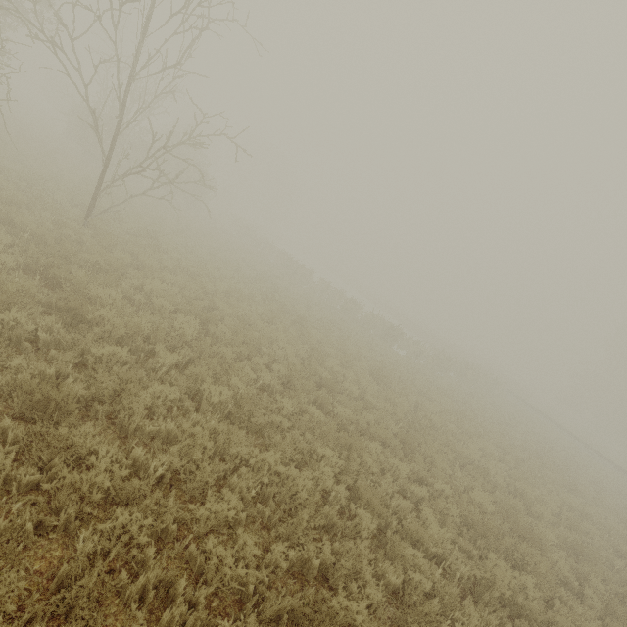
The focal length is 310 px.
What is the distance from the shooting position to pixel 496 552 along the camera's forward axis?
7.13 meters

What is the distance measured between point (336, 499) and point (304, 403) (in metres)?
3.26

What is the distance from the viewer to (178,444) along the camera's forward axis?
4.71 m

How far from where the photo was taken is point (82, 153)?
2291 centimetres

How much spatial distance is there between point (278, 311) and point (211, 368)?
7.54m

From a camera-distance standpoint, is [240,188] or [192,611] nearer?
[192,611]

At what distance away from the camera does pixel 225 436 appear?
5.36 metres

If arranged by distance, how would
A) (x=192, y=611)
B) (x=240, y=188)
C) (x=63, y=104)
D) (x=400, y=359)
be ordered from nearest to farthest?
(x=192, y=611) < (x=400, y=359) < (x=63, y=104) < (x=240, y=188)

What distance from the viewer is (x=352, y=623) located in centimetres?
414

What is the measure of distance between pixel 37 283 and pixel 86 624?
6.70 meters

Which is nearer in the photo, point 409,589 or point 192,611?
point 192,611

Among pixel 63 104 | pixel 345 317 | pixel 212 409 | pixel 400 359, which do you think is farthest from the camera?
pixel 63 104

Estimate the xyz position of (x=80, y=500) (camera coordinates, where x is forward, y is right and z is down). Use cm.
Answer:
(362, -269, 216)

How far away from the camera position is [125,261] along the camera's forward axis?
1005cm

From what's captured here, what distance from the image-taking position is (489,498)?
853 centimetres

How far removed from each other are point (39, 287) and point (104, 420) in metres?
4.00

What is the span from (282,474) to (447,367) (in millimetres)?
23349

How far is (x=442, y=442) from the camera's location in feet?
35.9

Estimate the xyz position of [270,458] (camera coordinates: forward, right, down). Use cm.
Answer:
(525, -71, 243)

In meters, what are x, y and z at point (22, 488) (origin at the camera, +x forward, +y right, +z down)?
(3.56, -3.31, 1.98)

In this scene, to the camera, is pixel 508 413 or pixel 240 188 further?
pixel 240 188
